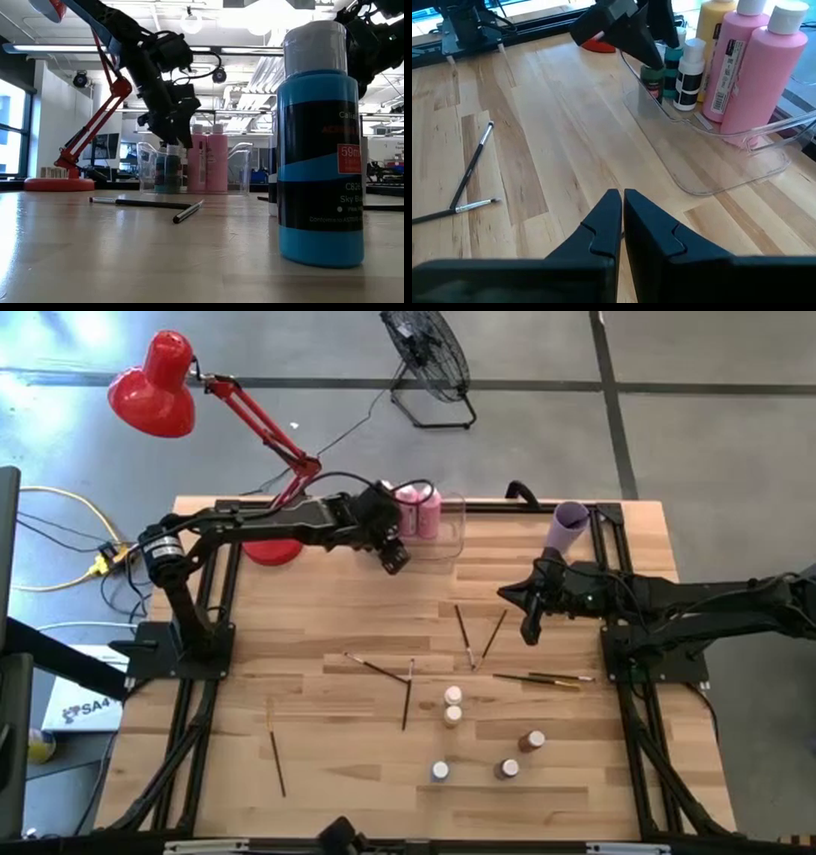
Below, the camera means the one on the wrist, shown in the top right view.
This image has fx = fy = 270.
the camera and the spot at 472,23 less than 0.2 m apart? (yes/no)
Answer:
No
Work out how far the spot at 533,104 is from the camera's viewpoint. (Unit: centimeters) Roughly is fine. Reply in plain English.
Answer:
The spot at 533,104 has a depth from the camera of 45 cm.
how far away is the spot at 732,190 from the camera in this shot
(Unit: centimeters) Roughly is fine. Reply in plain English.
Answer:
In this image, the depth of the spot at 732,190 is roughly 32 cm.
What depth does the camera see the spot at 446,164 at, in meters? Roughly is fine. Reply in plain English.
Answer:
The z-distance from the camera to the spot at 446,164 is 0.36 m.
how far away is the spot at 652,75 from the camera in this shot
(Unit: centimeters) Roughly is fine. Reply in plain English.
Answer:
The z-distance from the camera to the spot at 652,75 is 36 cm.
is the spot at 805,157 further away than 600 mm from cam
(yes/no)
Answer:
No
